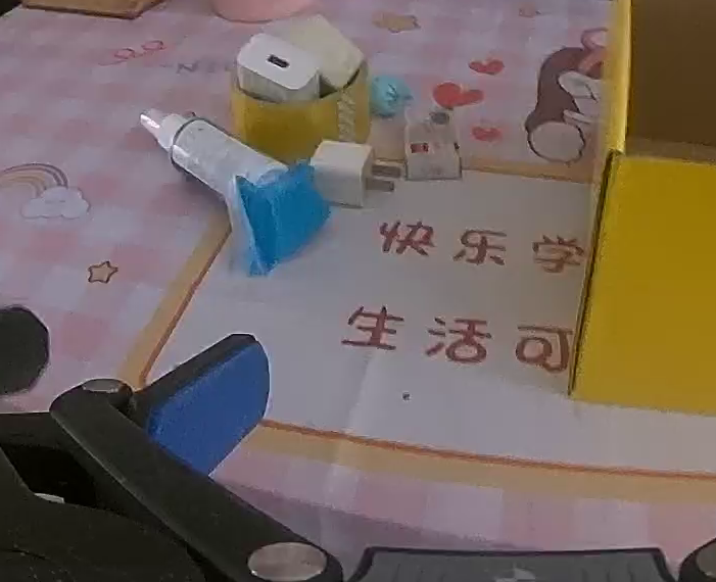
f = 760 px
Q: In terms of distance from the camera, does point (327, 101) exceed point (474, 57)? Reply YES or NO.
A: NO
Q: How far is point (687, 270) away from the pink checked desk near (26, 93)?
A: 0.479 m
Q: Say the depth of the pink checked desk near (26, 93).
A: 0.521 m
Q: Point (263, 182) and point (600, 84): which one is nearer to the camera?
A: Point (263, 182)
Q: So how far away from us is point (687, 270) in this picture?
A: 0.237 m
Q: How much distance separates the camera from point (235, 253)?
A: 0.378 m
